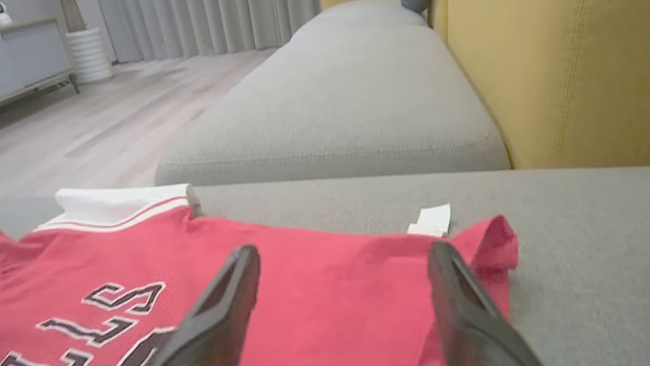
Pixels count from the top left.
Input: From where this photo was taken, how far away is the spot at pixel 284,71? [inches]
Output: It's roughly 40.3 in from the lens.
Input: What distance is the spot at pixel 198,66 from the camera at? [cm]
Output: Its depth is about 344.0 cm.
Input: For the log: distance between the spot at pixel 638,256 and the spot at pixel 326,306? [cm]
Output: Just about 21.0 cm.
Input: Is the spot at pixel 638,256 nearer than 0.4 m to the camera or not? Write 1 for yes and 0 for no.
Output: 1
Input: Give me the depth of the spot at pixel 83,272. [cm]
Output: It's roughly 32.9 cm from the lens.
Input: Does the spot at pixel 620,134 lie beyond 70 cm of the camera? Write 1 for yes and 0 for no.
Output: 0
